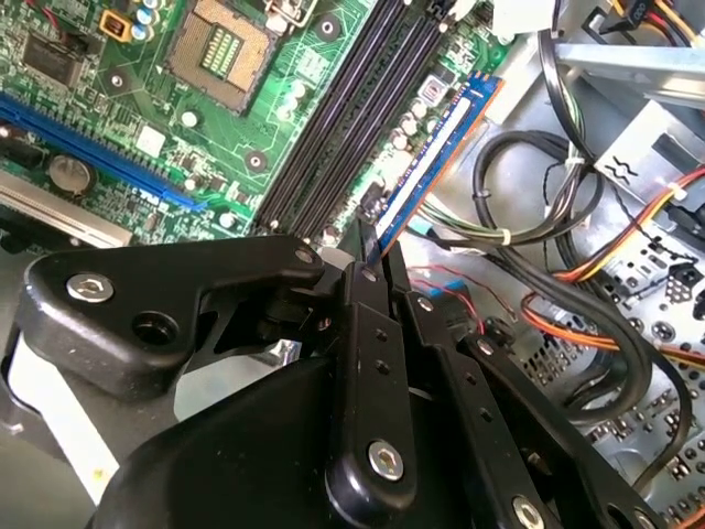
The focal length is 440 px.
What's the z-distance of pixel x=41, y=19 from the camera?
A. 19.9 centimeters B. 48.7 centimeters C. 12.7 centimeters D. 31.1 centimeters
A. 19.9 centimeters
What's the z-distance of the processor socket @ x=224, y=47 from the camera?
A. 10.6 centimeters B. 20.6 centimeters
B. 20.6 centimeters
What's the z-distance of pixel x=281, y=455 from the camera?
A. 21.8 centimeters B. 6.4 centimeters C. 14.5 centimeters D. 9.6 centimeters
B. 6.4 centimeters
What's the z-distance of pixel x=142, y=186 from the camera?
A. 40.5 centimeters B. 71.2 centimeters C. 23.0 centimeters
C. 23.0 centimeters
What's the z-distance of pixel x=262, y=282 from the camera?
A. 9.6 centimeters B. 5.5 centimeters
A. 9.6 centimeters
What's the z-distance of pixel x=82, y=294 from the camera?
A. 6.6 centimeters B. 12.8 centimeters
A. 6.6 centimeters
